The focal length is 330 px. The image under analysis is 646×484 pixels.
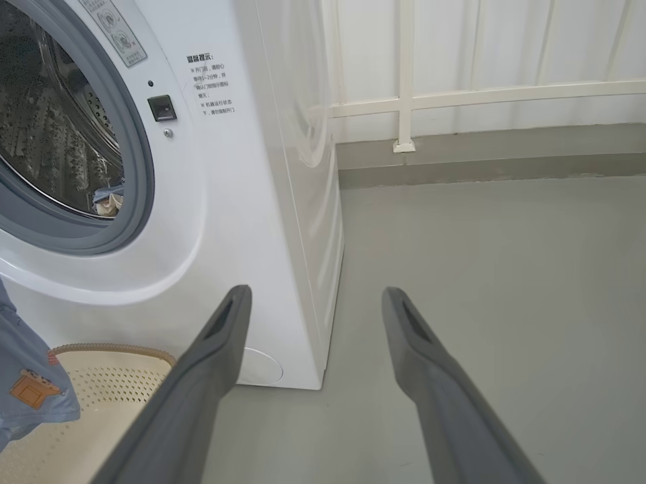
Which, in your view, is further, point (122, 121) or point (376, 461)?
point (376, 461)

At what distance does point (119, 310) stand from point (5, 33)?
45.3 cm

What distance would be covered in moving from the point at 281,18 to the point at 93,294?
17.64 inches

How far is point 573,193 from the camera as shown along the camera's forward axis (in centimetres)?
86.4

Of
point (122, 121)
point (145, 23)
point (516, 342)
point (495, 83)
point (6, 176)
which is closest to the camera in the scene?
point (145, 23)

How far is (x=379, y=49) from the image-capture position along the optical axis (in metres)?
0.925

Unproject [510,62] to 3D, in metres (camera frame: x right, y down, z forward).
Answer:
(0.524, -0.504, 0.924)

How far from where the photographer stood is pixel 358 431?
1.594ft

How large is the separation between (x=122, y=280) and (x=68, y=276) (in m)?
0.094

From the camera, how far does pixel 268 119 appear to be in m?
0.293

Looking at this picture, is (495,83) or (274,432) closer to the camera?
(274,432)

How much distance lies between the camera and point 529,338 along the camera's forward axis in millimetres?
570

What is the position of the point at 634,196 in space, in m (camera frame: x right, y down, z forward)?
(0.772, -0.113, 0.823)

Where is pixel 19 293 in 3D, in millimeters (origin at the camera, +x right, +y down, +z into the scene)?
(-465, 79, 470)

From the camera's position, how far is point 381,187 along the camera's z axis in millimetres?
1024

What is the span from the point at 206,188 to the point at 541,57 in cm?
103.0

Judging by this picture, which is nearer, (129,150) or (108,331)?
(129,150)

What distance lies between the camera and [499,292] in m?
0.656

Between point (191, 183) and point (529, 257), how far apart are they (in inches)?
27.34

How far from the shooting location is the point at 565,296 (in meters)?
0.627

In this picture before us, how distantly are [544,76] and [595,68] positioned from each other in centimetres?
13.8

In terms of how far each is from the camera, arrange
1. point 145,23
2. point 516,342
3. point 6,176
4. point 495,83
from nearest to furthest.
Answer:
point 145,23 < point 6,176 < point 516,342 < point 495,83

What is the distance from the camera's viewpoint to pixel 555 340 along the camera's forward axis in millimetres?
559
